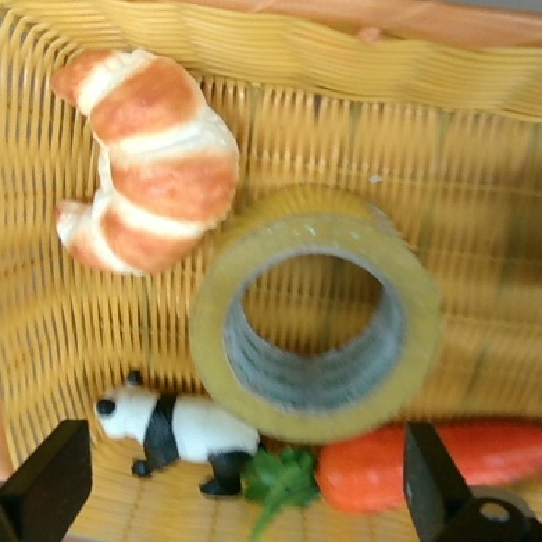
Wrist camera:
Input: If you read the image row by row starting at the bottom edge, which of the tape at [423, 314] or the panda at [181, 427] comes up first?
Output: The panda.
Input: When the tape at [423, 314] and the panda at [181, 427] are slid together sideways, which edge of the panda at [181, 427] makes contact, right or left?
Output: Right.
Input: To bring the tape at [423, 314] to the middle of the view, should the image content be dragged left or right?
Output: Left.
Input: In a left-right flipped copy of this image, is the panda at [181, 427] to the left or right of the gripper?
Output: Right.
